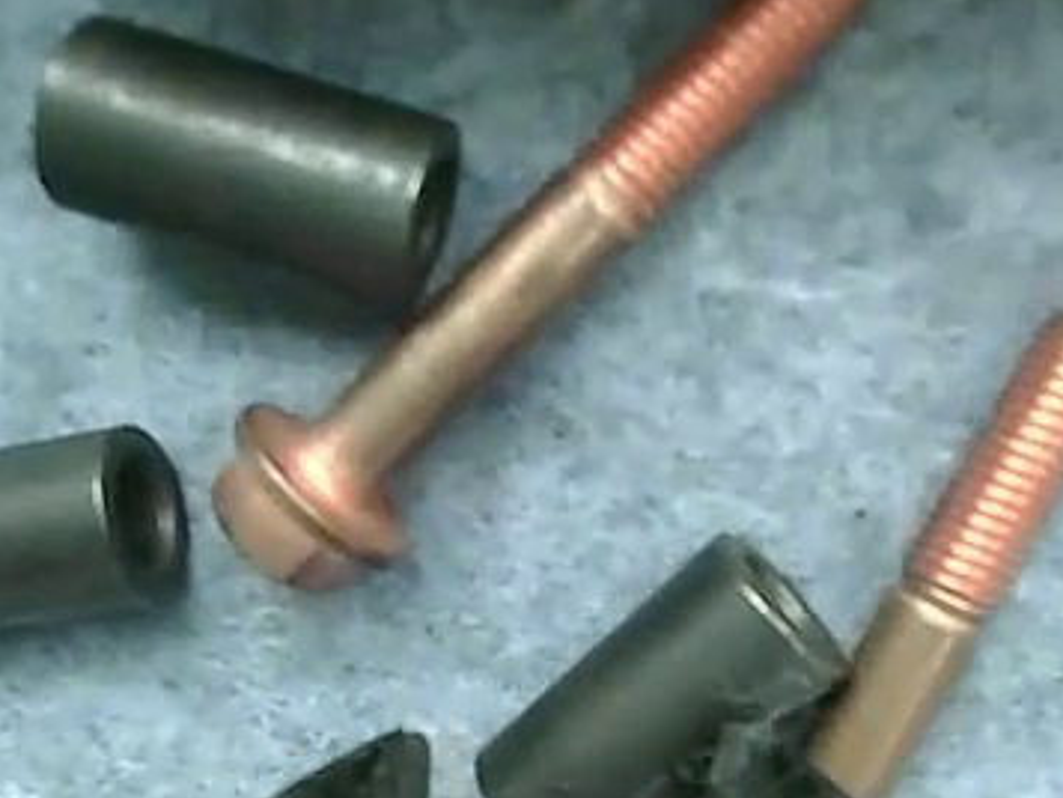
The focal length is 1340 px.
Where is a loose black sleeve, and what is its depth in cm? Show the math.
Pixel: (659, 707)
Edge pixels: (594, 647), (704, 772)
Span in pixels = sqrt((704 - 594)^2 + (772 - 647)^2) = 167 px
Real span: about 1.6 cm
Distance = focal length * real span / span in pixels = 1340 * 1.6 / 167 = 12.8 cm
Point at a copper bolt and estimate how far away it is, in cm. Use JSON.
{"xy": [948, 546], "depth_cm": 12.3}
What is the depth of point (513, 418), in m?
0.133
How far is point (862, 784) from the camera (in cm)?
13.0
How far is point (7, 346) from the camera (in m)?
0.139
